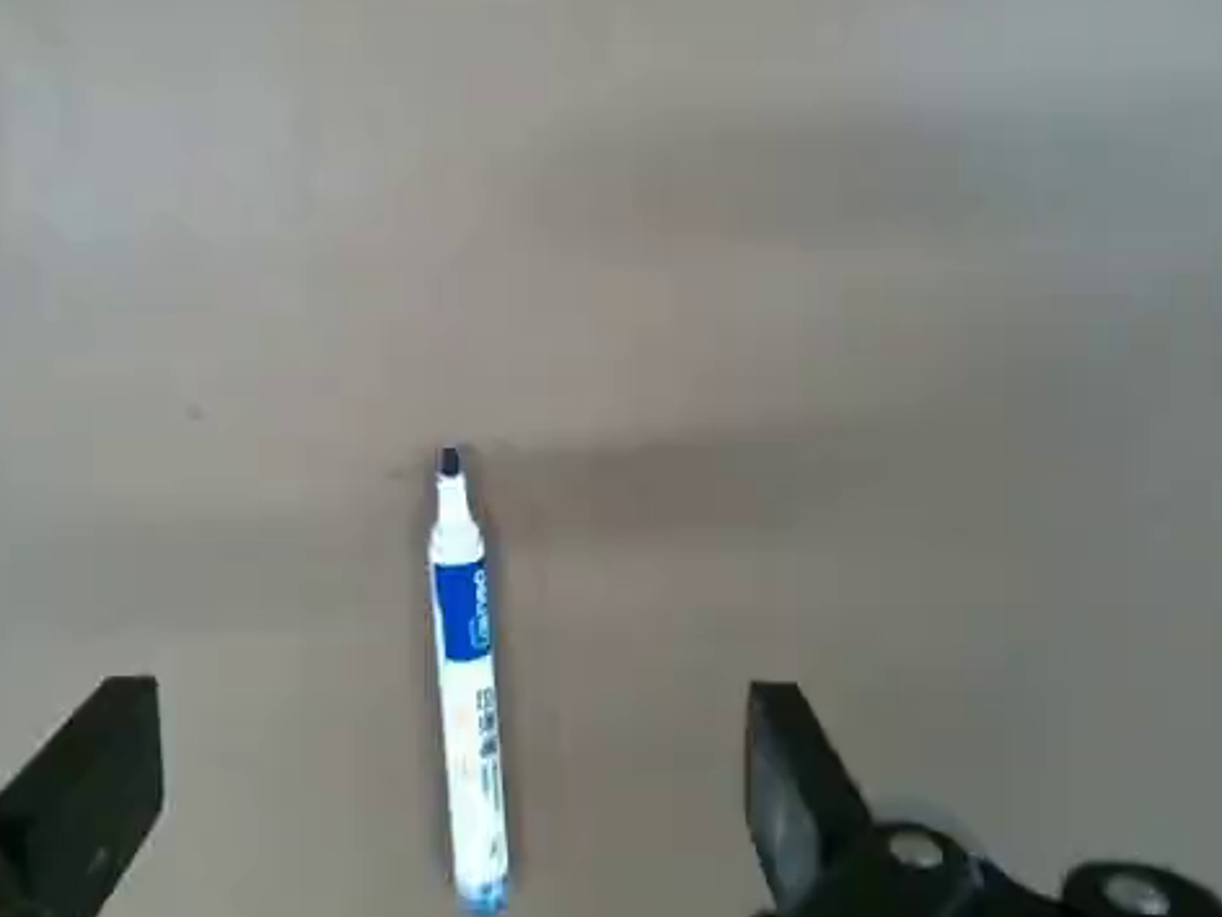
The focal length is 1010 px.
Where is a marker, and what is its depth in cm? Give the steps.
Pixel: (464, 641)
Endpoints: (448, 449), (486, 916)
Span in the image = √((486 - 448)² + (916 - 449)²) = 469 px
Actual span ≈ 13.7 cm
Distance = focal length × actual span / span in the image = 1010 × 13.7 / 469 = 29.5 cm
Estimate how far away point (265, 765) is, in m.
0.296
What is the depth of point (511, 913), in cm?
30.3
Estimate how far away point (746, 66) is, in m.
0.256
